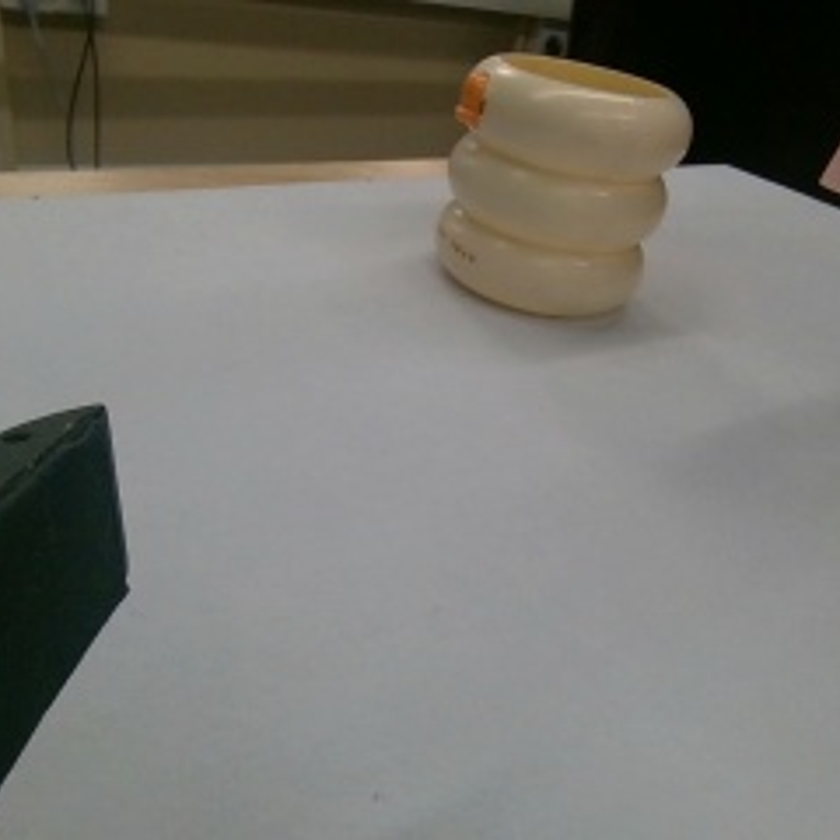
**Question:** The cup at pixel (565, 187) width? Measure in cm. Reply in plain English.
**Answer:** Approximately 9.9 cm.

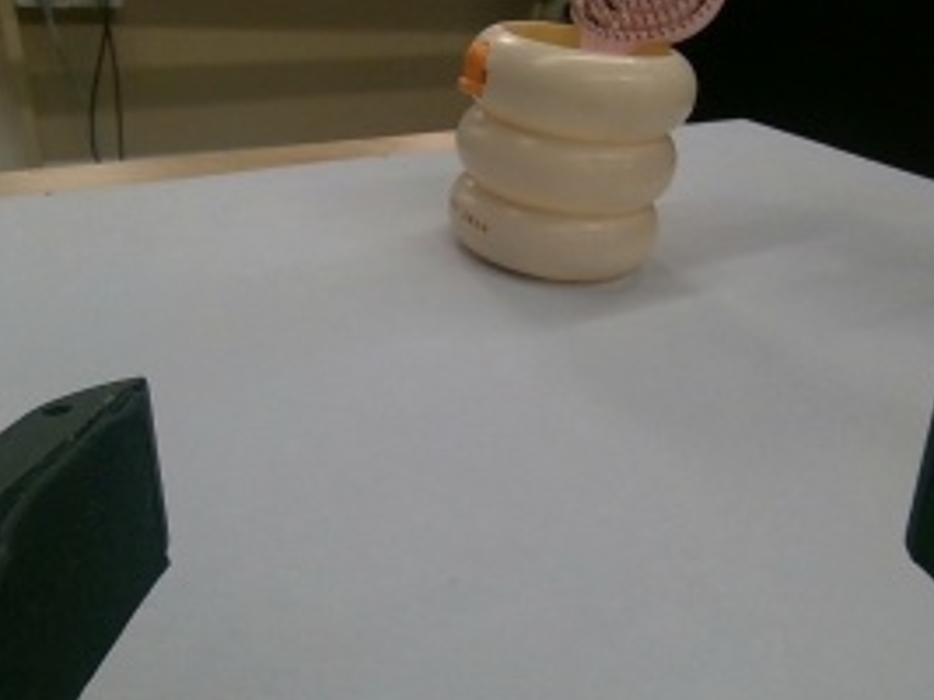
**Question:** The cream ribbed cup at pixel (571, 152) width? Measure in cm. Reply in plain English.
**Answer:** Approximately 9.7 cm.

